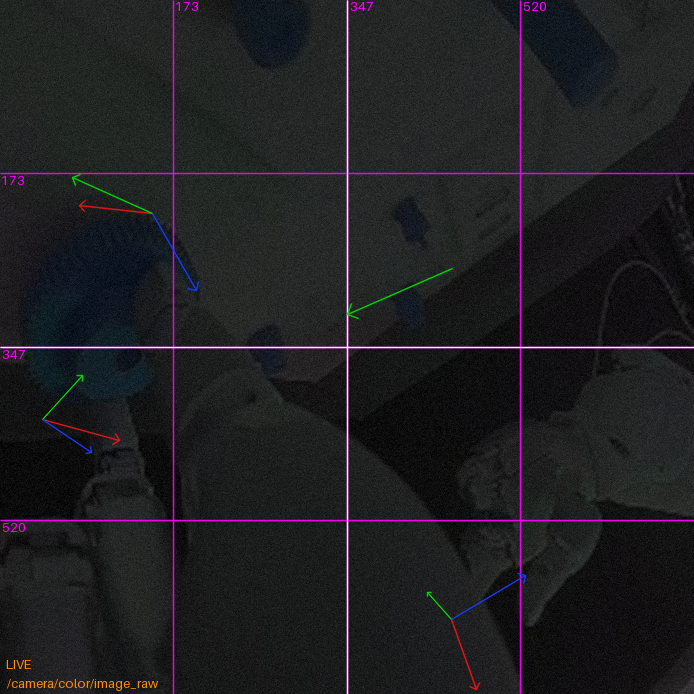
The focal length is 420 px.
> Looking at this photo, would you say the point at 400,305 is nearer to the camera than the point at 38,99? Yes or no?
no
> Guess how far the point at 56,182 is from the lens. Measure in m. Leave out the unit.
0.094
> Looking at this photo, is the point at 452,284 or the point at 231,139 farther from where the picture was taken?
point at 452,284
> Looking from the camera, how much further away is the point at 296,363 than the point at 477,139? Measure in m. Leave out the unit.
0.134
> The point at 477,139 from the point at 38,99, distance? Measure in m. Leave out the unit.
0.185
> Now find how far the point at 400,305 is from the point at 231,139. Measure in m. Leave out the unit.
0.212
